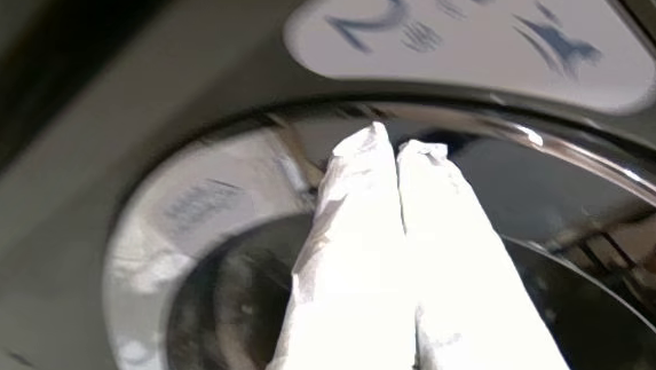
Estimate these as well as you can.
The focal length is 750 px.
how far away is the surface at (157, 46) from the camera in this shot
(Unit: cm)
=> 45.6
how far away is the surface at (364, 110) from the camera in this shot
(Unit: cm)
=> 44.7
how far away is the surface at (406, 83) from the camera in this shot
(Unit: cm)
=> 42.5
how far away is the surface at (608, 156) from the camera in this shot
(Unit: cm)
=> 43.0
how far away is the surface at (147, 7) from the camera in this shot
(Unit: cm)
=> 44.0
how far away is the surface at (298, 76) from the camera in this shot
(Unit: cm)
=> 44.1
